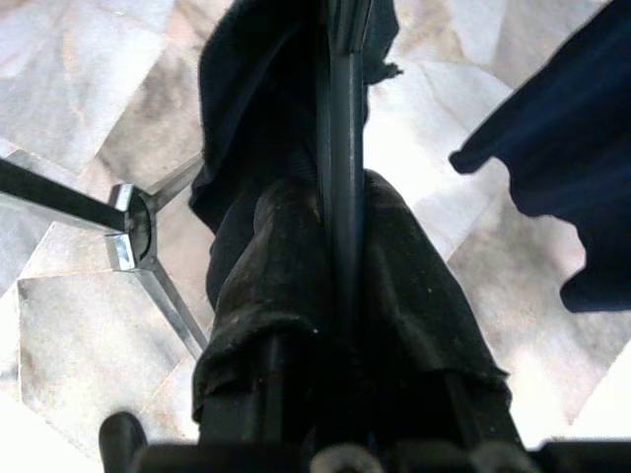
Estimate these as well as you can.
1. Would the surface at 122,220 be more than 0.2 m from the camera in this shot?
yes
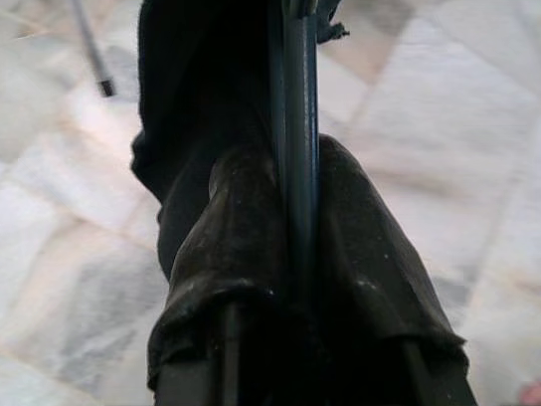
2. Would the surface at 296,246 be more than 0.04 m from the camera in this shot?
yes
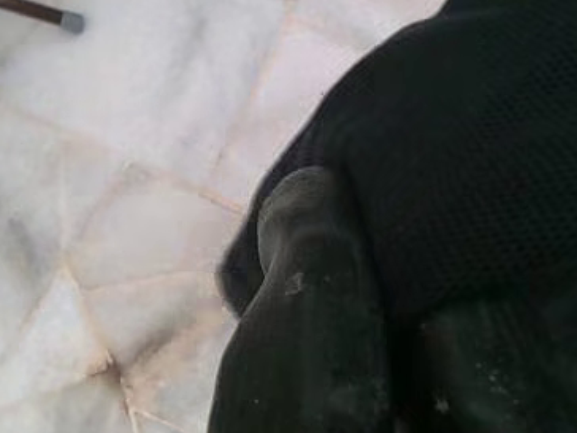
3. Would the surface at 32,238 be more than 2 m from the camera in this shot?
no
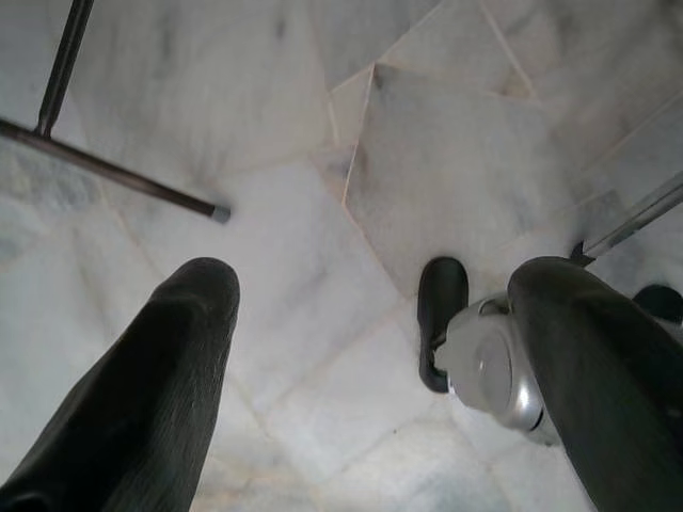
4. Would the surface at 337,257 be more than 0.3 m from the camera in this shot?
yes
